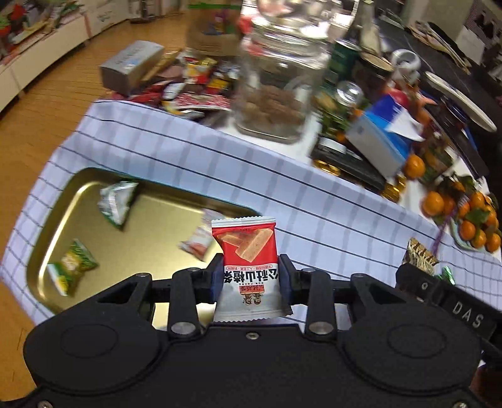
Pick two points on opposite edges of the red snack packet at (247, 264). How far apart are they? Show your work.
Real span ≈ 6.5 cm
Endpoints: (243, 217), (252, 320)
Span in pixels = sqrt((252 - 243)^2 + (320 - 217)^2) = 103 px
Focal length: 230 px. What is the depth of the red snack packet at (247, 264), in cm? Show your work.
Depth = focal length * real span / span in pixels = 230 * 6.5 / 103 = 14.5 cm
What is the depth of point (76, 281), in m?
0.225
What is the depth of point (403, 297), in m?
0.068
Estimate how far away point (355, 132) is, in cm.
32.8
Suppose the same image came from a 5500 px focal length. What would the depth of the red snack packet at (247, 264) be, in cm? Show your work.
Depth = focal length * real span / span in pixels = 5500 * 6.5 / 103 = 347.1 cm
